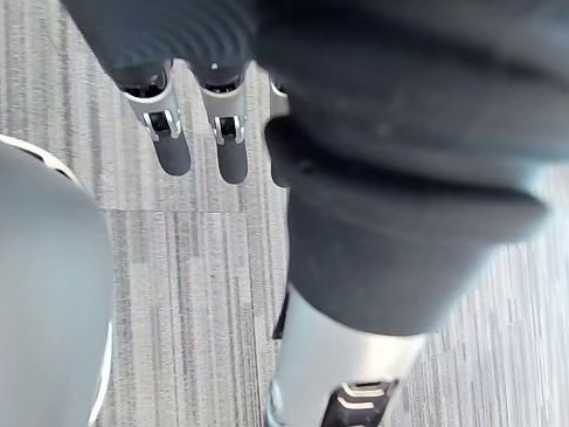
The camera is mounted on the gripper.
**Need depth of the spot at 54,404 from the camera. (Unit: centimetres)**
12.6

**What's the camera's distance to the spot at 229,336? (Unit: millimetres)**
670

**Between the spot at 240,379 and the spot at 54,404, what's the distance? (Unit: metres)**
0.603

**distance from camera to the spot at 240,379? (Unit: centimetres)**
67.2

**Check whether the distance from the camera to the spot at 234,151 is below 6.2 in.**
No

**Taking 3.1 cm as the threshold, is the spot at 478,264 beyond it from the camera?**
Yes

